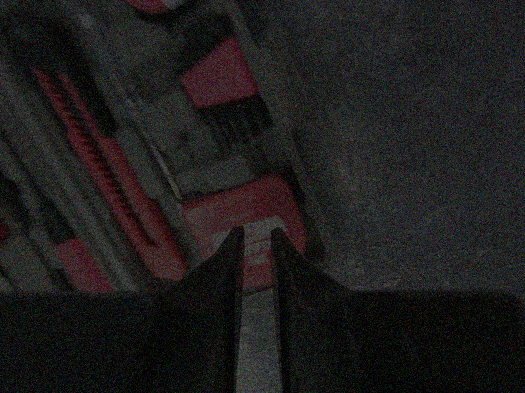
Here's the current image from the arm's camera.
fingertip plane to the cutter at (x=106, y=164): 47 mm.
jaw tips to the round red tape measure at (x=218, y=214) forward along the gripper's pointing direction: 21 mm.
